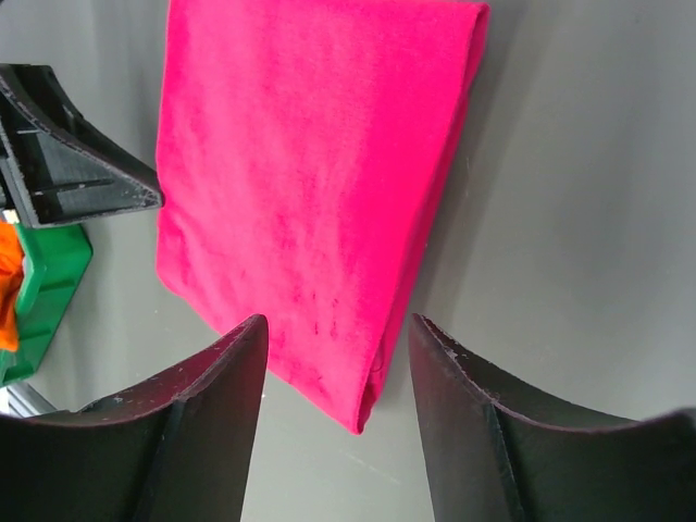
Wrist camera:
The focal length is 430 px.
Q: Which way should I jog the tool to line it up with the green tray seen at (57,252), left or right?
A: Left
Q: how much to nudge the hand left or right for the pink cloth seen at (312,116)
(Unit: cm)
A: Left: 1.4 centimeters
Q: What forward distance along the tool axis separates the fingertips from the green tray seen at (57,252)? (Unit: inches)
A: Approximately 7.9 inches
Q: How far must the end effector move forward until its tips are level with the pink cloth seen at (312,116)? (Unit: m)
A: Approximately 0.117 meters
